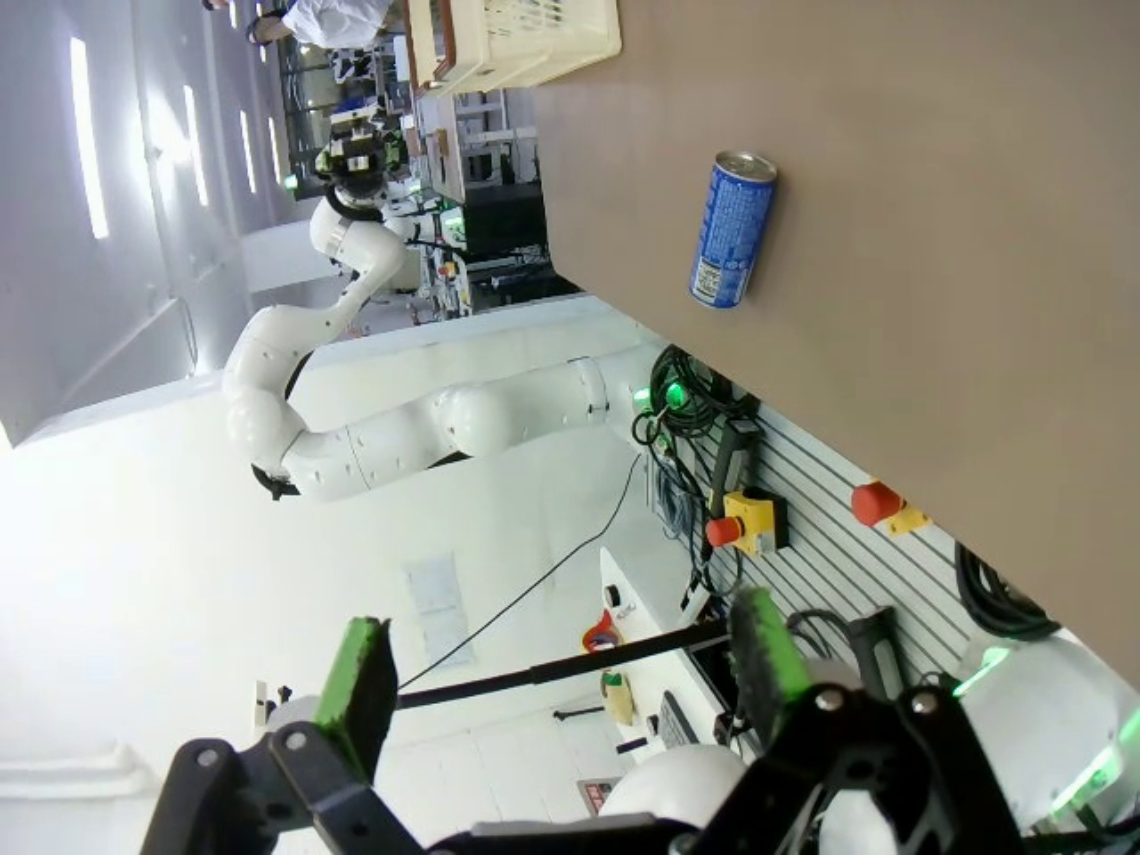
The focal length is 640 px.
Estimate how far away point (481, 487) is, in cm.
211.8
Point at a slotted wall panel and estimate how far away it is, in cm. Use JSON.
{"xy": [838, 537], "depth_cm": 72.5}
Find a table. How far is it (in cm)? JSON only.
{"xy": [962, 214], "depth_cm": 31.1}
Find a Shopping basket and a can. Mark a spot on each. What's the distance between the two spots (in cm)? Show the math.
Shopping basket: pixel (519, 36), depth ≈ 60.8 cm
Can: pixel (731, 230), depth ≈ 49.2 cm
Offset across the image ≈ 33.1 cm
Depth offset = 60.8 - 49.2 = 11.6 cm
Distance = sqrt(offset across the image^2 + depth offset^2) = sqrt(33.1^2 + 11.6^2) = 35.1 cm
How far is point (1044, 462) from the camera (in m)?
0.293
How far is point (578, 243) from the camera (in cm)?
96.9
